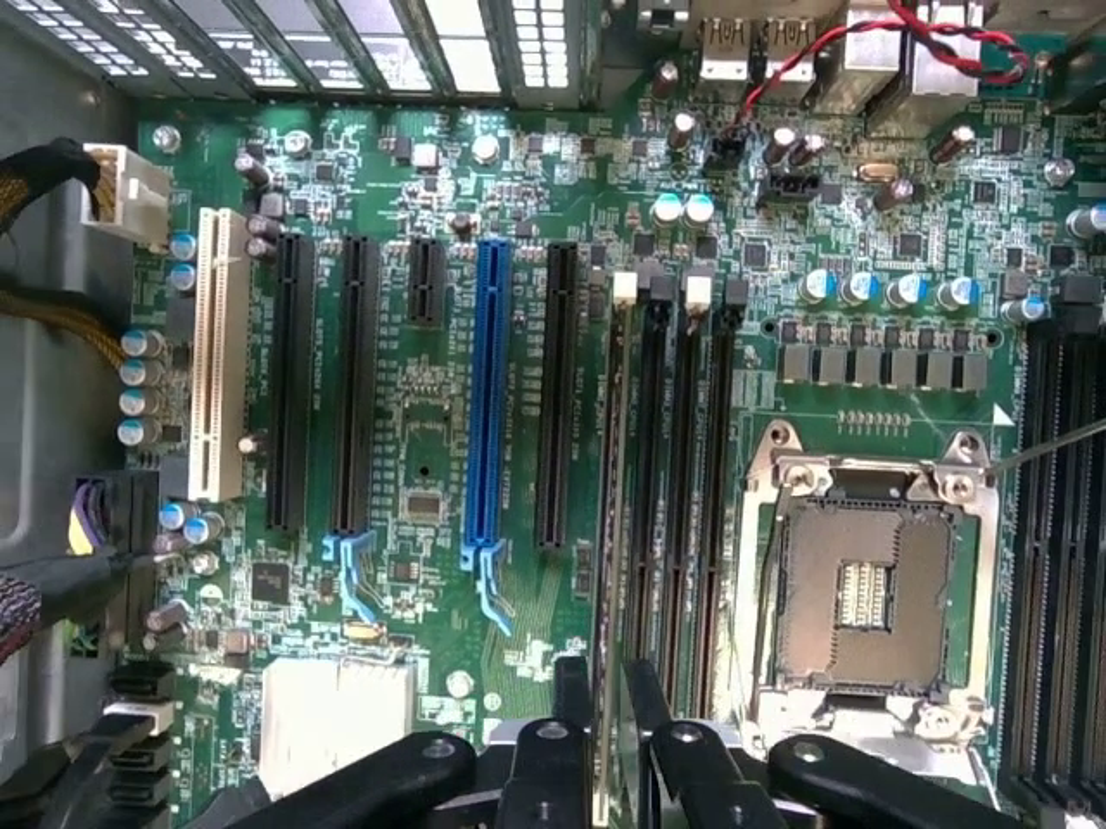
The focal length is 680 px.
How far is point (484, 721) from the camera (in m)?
0.212
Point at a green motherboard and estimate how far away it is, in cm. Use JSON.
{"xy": [393, 177], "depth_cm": 21.0}
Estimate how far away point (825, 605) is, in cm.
20.5
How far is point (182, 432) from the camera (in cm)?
21.3
